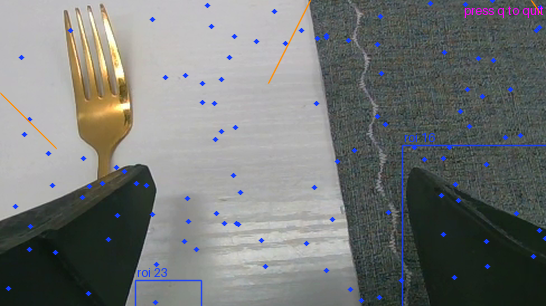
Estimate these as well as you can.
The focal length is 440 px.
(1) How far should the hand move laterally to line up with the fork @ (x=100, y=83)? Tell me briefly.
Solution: From here, 0.081 m to the left.
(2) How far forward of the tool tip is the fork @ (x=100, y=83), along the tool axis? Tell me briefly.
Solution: Roughly 0.054 m.
